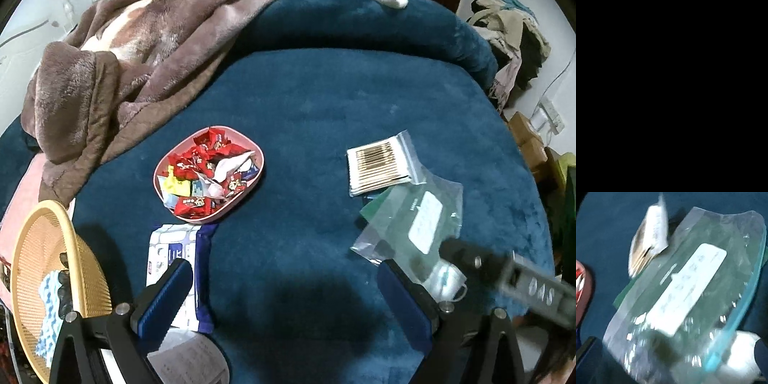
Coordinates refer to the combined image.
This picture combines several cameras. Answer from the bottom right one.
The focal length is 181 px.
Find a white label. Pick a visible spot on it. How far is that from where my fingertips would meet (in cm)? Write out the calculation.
Where the fingertips would meet: pixel (677, 340), depth ≈ 12.9 cm
White label: pixel (693, 291), depth ≈ 15.9 cm
Forward = object depth - fingertip depth = 15.9 - 12.9 = 3.0 cm
Right of the fingertips ≈ 1.5 cm
Down from the fingertips ≈ -3.5 cm
Distance = sqrt(forward^2 + right^2 + down^2) = sqrt(3.0^2 + 1.5^2 + (-3.5)^2) = 4.8 cm
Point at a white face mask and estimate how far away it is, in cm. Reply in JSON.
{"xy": [734, 377], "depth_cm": 13.8}
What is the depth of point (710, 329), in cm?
14.3
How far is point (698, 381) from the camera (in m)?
0.14
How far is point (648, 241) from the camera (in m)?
0.19
